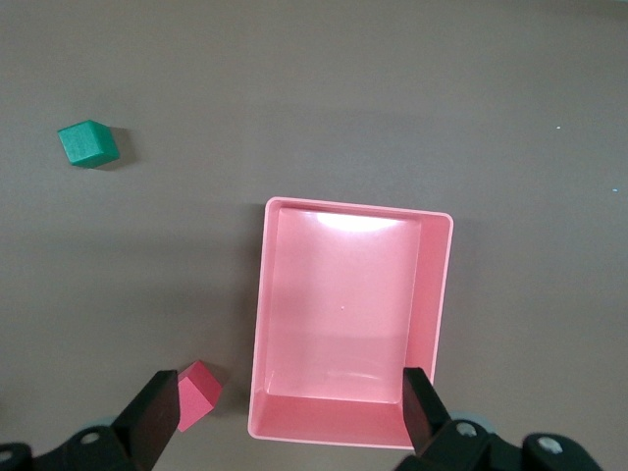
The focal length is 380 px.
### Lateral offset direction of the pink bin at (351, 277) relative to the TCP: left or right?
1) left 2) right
2

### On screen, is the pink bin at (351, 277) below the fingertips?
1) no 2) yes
1

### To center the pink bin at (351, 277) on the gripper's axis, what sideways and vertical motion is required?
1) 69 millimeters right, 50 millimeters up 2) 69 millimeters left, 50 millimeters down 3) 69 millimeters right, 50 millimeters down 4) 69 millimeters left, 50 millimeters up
3

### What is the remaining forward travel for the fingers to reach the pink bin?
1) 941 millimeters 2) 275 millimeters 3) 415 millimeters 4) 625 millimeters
3

